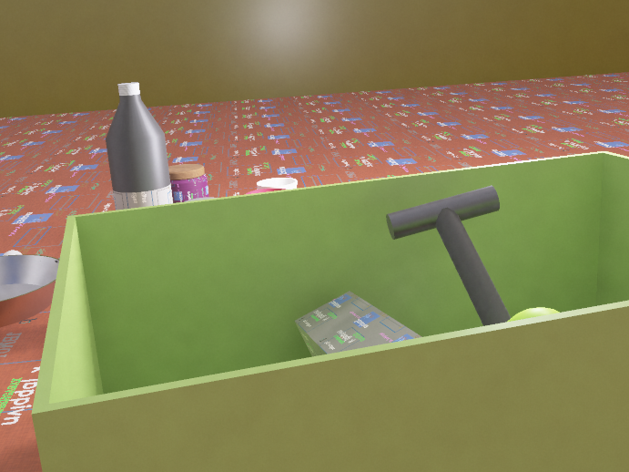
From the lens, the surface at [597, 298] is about 906 millimetres away.
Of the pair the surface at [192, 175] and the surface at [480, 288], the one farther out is the surface at [192, 175].
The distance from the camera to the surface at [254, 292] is 788 millimetres.
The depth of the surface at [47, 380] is 385 millimetres.
